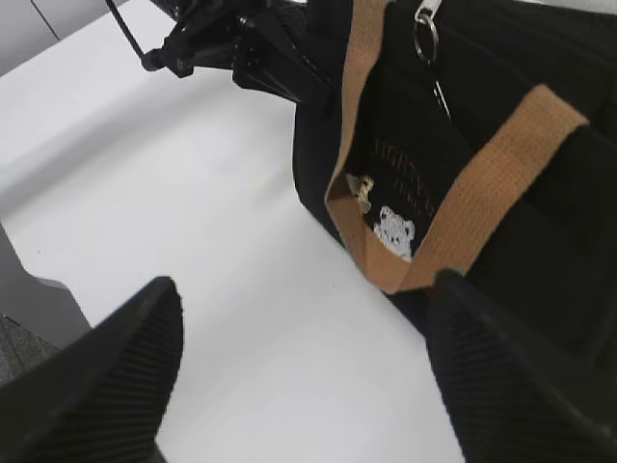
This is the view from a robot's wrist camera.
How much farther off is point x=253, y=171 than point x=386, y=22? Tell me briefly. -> 21.0 cm more distance.
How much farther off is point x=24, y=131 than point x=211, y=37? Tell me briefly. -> 27.7 cm more distance.
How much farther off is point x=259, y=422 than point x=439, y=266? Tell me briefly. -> 7.7 cm more distance.
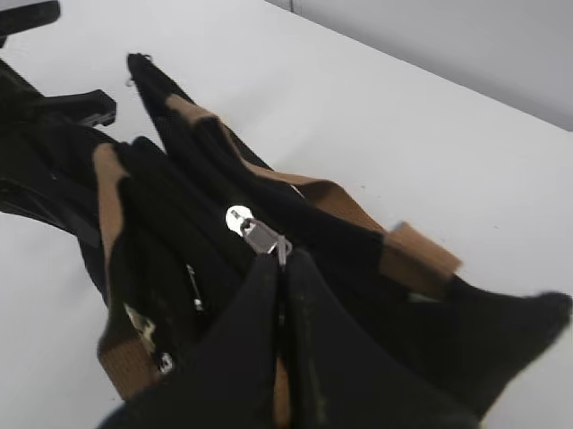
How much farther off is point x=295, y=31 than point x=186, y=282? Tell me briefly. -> 32.2 cm more distance.
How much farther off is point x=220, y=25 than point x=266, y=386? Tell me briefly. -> 48.0 cm more distance.
